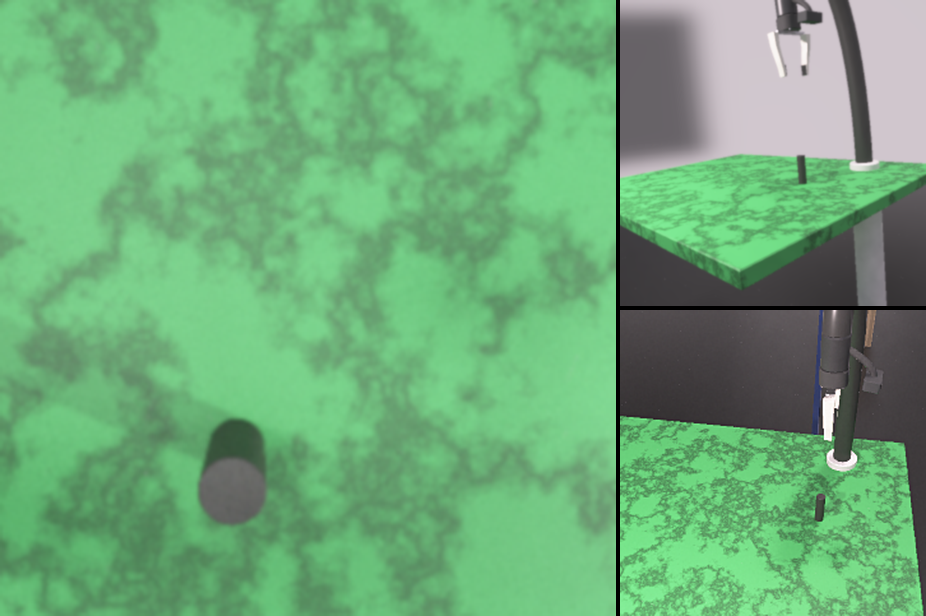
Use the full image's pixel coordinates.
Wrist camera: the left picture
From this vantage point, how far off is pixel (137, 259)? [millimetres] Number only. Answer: 396
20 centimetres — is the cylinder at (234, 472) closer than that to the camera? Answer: No
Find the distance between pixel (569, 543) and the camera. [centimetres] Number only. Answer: 41.1
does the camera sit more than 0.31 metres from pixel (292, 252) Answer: Yes
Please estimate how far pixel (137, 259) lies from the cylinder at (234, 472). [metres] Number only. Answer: 0.113
